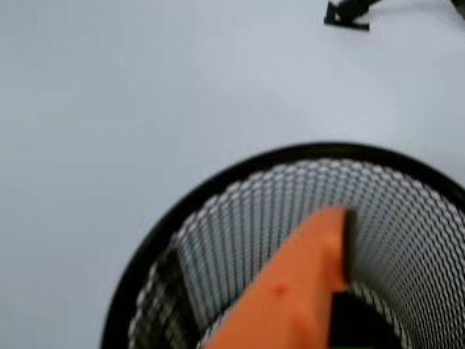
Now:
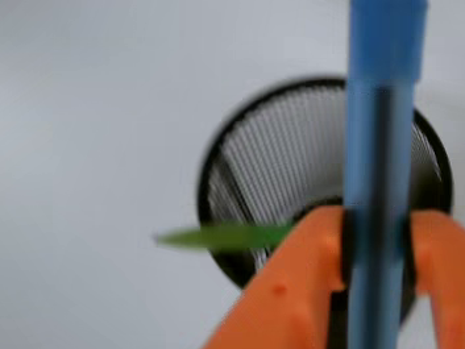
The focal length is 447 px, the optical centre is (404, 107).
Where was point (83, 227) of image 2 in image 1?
out of view
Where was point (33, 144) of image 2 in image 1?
out of view
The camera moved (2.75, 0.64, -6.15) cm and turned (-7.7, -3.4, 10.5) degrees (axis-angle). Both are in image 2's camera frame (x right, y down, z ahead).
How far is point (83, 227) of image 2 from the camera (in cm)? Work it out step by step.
Match in image 1: out of view, so can't triangulate
Estimated depth ~ 24.8 cm
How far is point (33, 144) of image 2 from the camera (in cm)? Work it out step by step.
Match in image 1: out of view, so can't triangulate
Estimated depth ~ 27.5 cm
